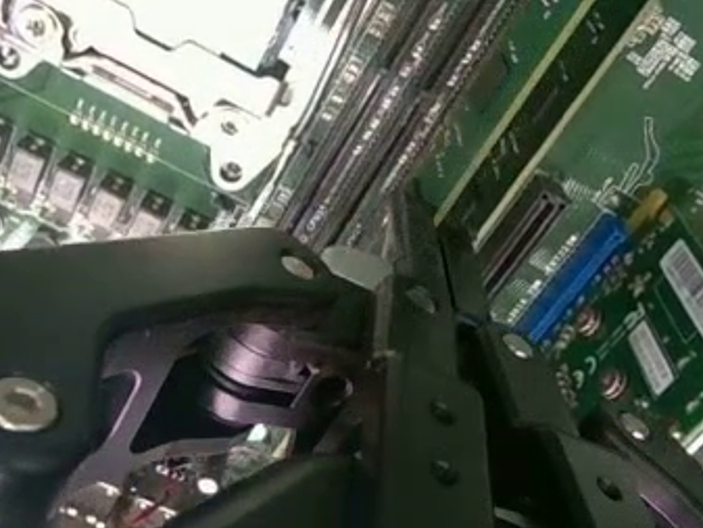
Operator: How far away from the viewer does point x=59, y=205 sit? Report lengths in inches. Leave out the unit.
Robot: 8.0
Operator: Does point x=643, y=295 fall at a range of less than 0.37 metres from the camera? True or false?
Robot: true
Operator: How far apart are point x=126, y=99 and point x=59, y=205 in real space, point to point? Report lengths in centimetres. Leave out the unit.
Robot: 3.3
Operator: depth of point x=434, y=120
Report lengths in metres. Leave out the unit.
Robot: 0.190
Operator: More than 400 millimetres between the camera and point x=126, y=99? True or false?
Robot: false
